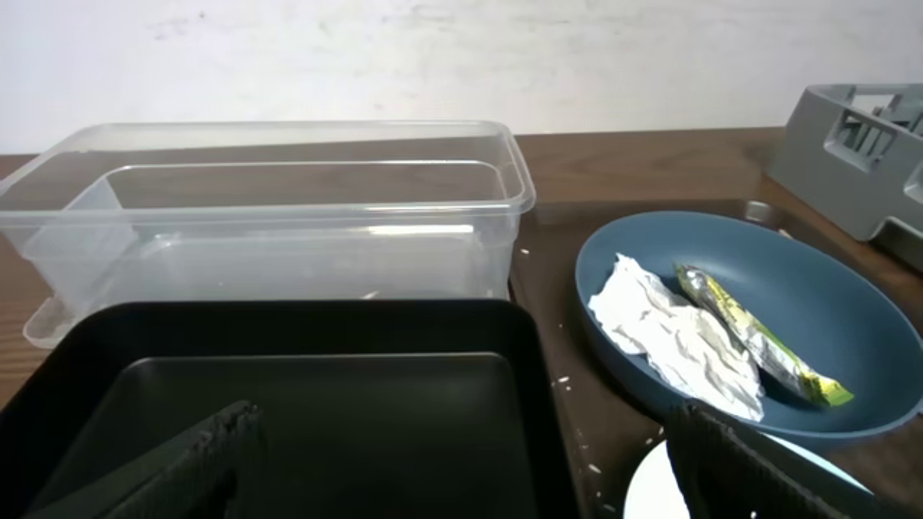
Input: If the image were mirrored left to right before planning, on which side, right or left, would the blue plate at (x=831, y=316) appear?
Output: Left
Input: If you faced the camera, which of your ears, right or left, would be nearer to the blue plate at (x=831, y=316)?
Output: Left
